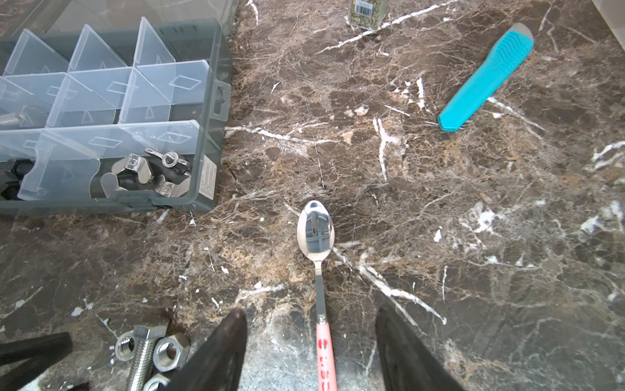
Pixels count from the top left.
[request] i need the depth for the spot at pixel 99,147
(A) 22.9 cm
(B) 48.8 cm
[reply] (A)
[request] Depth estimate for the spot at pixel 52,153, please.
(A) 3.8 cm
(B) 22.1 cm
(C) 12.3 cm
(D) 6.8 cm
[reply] (B)
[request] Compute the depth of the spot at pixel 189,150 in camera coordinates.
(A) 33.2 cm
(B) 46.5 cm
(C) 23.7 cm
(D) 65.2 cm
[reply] (C)
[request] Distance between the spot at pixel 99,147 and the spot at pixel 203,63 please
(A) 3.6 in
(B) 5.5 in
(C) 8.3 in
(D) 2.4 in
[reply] (B)
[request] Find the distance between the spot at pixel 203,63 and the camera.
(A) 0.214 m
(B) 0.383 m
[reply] (A)
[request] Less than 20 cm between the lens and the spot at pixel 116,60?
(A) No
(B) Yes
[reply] (A)
